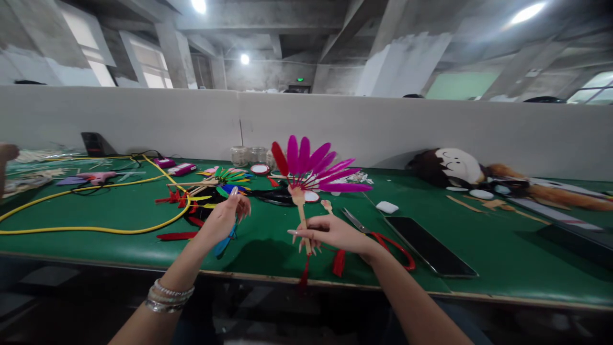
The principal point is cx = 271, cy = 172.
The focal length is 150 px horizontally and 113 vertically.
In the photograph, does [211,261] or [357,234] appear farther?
[211,261]

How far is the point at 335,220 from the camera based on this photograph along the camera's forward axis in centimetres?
24.4

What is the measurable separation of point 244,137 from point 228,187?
0.338 meters

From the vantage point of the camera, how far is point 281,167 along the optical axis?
0.810 ft

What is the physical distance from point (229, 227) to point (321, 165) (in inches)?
8.00

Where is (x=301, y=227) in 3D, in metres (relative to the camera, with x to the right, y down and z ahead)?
(0.051, 0.125, 0.258)

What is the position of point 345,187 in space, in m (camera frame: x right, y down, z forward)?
(0.122, 0.033, 0.249)

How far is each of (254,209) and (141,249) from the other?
276mm

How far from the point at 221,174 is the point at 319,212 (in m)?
0.395

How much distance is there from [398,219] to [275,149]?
433 mm

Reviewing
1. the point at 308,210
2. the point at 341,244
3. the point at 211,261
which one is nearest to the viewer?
the point at 341,244

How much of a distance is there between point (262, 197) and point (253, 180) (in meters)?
0.134

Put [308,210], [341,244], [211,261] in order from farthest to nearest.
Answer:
[308,210] > [211,261] > [341,244]

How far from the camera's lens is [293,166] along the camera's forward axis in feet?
0.835

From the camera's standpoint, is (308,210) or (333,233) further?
(308,210)

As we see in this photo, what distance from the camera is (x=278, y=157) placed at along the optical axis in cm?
24.1

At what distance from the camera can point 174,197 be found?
18.27 inches

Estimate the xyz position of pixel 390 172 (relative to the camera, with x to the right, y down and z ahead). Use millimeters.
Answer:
(568, 3, 725)

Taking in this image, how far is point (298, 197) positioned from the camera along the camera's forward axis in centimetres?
26.0

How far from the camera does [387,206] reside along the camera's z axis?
448 millimetres

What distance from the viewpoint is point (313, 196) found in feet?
1.608

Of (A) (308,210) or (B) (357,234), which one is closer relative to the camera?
(B) (357,234)

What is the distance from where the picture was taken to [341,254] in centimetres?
30.8
